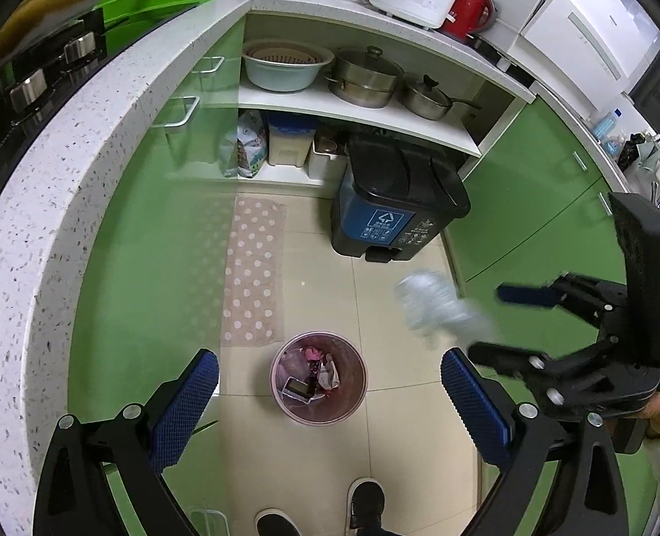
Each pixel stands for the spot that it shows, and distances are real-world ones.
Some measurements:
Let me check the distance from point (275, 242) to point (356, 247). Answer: Best guess: 294 mm.
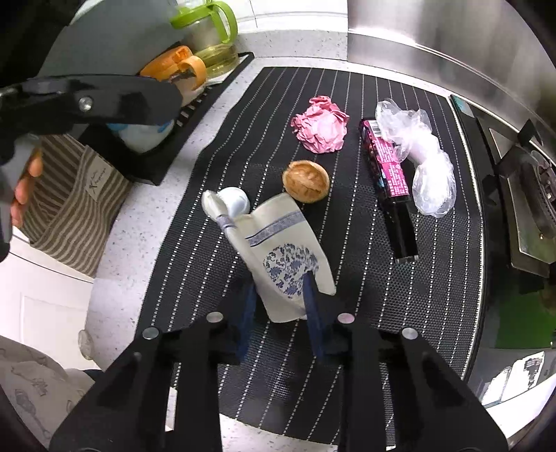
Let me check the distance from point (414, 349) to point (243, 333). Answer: Best guess: 64 mm.
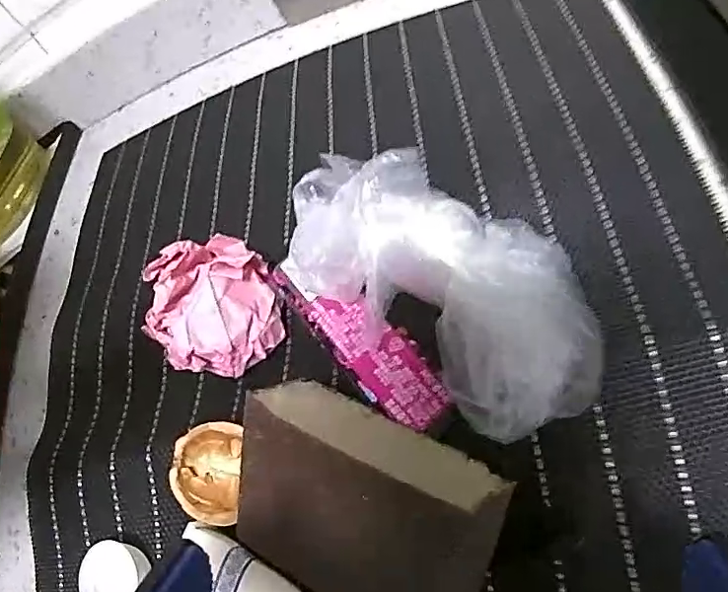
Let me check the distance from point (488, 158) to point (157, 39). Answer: Best guess: 240 mm.
